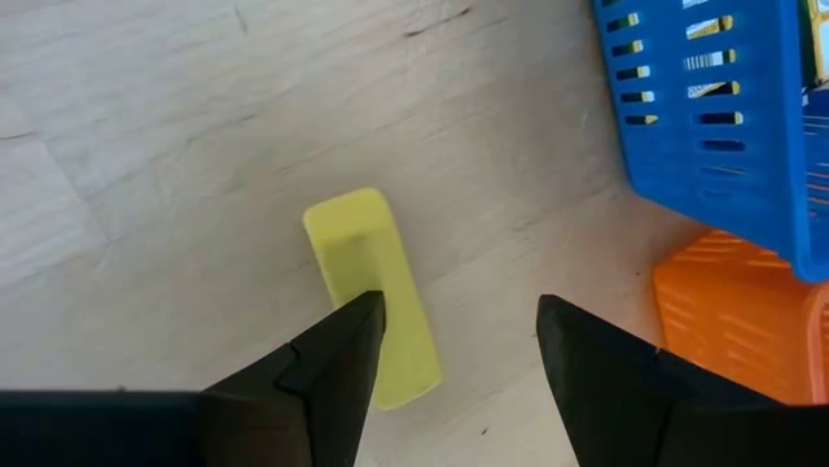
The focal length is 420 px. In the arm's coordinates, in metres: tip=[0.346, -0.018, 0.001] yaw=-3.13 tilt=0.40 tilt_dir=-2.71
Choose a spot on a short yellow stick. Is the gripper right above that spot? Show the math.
Short yellow stick: pixel (399, 318)
Spot straight below the gripper: (436, 295)
Error right in the picture ≈ -0.013 m
Error up in the picture ≈ -0.003 m
Picture right, in the arm's axes = (cos(yaw), sin(yaw)) = (cos(-3.13), sin(-3.13)) = (-1.000, -0.012)
Picture up, in the arm's axes = (-sin(yaw), cos(yaw)) = (0.012, -1.000)
Move = error right · picture right + error up · picture up = -0.013 · (-1.000, -0.012) + (-0.003) · (0.012, -1.000) = (0.013, 0.003) m
New position = tip + move = (0.346, -0.018) + (0.013, 0.003) = (0.359, -0.015) m
Distance to move = √(0.013² + 0.003²) = 0.013 m
Lined up (within 0.02 m)? 0.013 < 0.02, so yes
